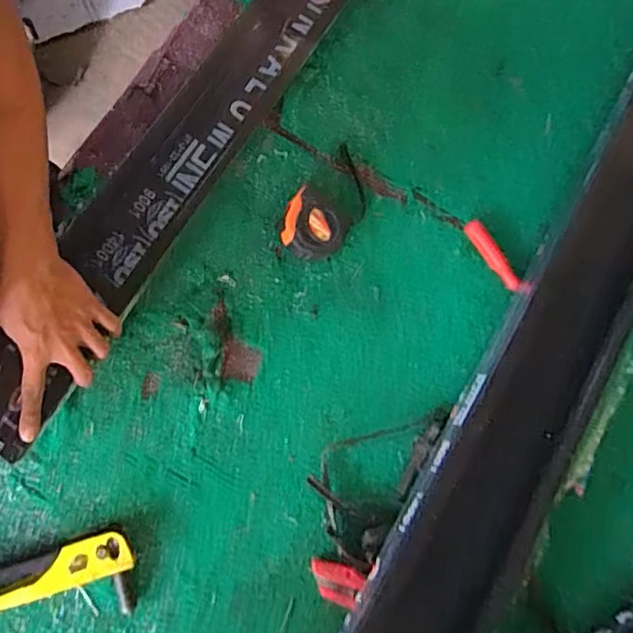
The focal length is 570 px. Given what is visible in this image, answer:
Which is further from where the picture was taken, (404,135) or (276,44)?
(404,135)

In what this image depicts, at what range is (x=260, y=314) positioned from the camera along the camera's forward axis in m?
0.69

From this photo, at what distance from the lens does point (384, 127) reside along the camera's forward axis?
761 mm

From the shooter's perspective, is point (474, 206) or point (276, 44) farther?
point (474, 206)

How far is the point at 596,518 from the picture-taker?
78.1 cm

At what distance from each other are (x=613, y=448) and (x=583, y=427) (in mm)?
66

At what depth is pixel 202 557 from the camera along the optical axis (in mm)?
658

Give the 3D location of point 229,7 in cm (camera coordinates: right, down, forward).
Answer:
(-11.4, -42.9, 71.1)

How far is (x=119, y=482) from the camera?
2.082ft

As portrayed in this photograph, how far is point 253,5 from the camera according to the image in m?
0.69

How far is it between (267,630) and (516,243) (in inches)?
20.40

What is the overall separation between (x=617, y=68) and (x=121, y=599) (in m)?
0.90

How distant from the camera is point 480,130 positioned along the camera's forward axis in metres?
0.79

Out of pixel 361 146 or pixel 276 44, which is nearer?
pixel 276 44

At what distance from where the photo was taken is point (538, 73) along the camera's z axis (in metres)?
0.83

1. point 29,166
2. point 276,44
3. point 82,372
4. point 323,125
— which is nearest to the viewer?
point 29,166

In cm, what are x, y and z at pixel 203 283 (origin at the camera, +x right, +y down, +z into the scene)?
(-13.8, -4.2, 67.5)

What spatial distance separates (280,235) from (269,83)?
187mm

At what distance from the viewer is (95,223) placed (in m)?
0.58

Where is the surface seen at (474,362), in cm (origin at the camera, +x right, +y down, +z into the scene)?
(17.2, 4.0, 75.4)

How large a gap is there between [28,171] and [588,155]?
69.7 cm

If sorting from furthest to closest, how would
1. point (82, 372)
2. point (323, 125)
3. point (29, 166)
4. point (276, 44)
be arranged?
point (323, 125) → point (276, 44) → point (82, 372) → point (29, 166)

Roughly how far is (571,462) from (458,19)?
0.59 meters
